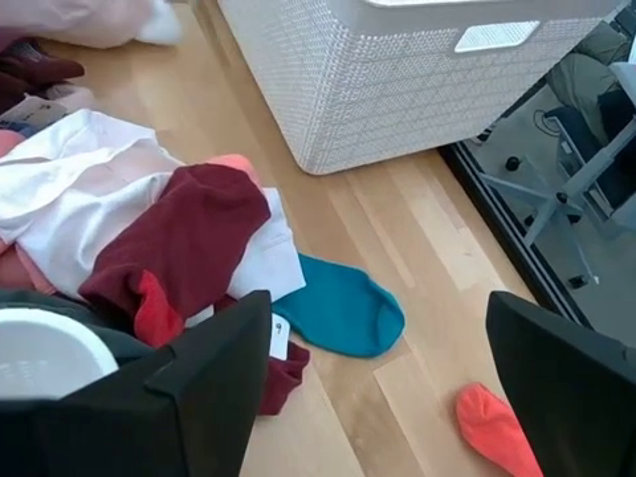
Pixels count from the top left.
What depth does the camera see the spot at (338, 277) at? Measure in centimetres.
~39.6 centimetres
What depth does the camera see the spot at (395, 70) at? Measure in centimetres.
~33.3 centimetres
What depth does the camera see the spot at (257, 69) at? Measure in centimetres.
~46.3 centimetres
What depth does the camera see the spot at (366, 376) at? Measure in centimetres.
~37.7 centimetres
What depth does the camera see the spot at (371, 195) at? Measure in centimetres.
~48.9 centimetres
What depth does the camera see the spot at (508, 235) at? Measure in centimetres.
~50.5 centimetres
